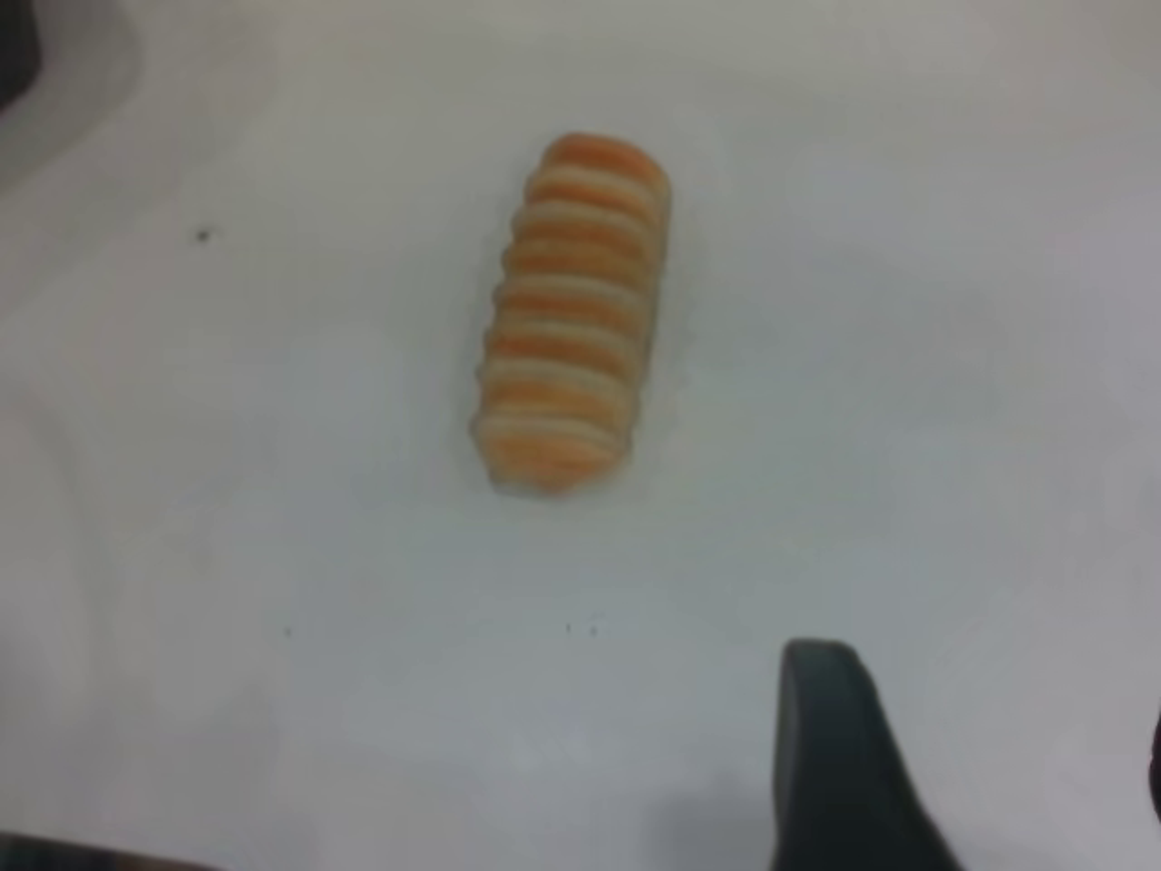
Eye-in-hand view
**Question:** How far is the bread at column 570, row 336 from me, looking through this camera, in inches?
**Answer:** 16.0 in

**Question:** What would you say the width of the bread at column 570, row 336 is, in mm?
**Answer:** 61 mm

